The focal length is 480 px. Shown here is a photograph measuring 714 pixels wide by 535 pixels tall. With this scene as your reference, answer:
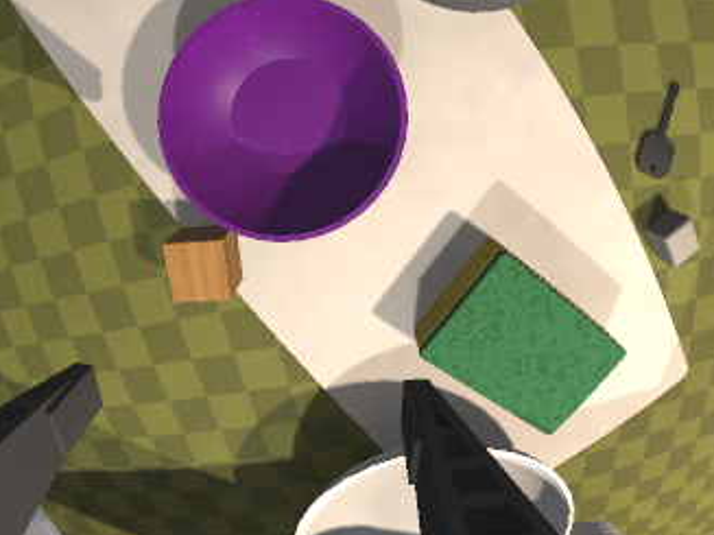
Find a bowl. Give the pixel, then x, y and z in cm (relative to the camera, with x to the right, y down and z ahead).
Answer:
(282,116), at (-3.5, -7.2, 22.1)

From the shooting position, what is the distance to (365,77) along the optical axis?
0.205m

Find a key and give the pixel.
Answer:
[658, 143]

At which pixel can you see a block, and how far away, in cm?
(673, 239), 22.8 cm

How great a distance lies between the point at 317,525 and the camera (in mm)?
283

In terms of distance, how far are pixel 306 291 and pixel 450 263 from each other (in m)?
0.078

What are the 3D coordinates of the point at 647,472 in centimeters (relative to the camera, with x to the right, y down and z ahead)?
(23.4, 16.4, 31.5)

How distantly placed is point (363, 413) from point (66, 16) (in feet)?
0.940

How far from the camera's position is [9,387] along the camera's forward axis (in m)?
0.282

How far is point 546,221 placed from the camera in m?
0.244

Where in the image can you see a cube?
(204,263)

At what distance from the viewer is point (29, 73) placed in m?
0.213

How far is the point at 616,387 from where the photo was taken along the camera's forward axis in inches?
11.08

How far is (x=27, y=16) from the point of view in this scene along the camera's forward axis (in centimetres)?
19.9

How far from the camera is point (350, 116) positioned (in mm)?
221

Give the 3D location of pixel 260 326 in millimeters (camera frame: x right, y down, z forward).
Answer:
(-54, 33, 265)

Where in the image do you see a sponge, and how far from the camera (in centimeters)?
(516, 339), 23.4 centimeters
